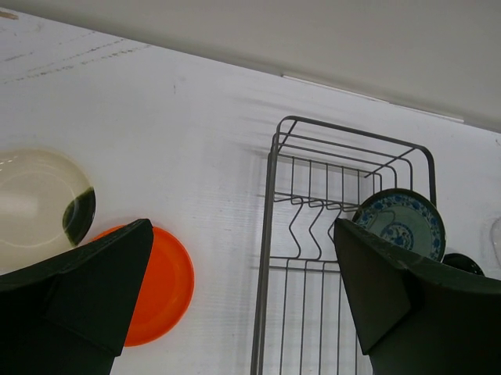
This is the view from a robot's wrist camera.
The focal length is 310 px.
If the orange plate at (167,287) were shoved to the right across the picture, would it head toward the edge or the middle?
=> the middle
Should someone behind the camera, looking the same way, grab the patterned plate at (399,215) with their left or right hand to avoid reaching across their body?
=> right
